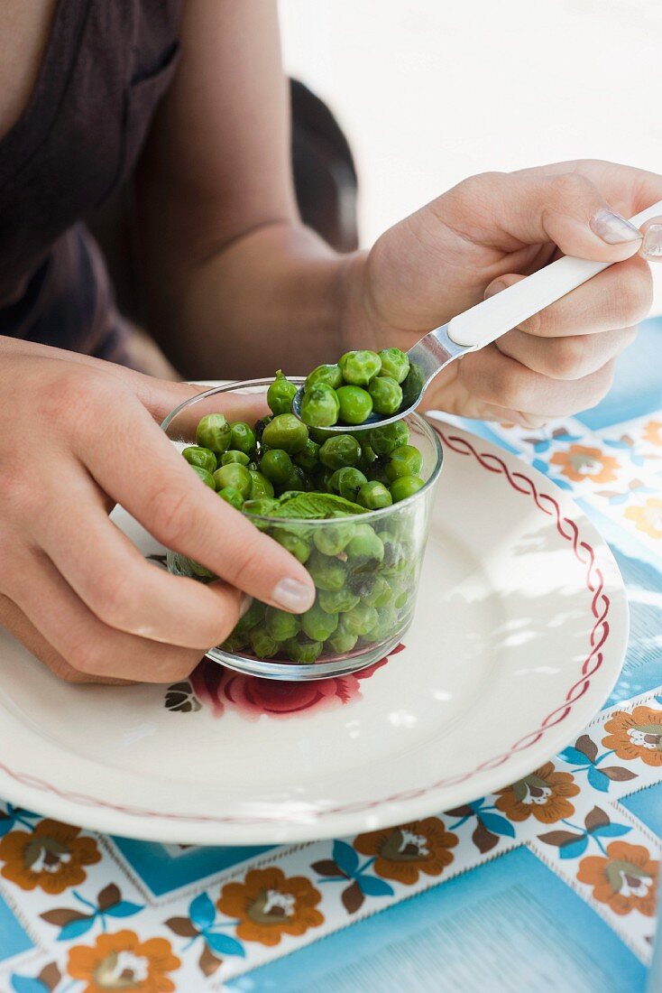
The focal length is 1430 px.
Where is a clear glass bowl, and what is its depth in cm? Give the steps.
Location: (332, 574)
Edge pixels: (243, 384), (371, 663)
Apparent size = √((371 - 243)² + (663 - 384)²) = 307 px
Physical size ≈ 9.2 cm
Distance from the camera = focal length · physical size / apparent size = 1430 · 9.2 / 307 = 42.9 cm
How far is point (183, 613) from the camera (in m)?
0.39
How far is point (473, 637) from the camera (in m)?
0.46
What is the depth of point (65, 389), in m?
0.40
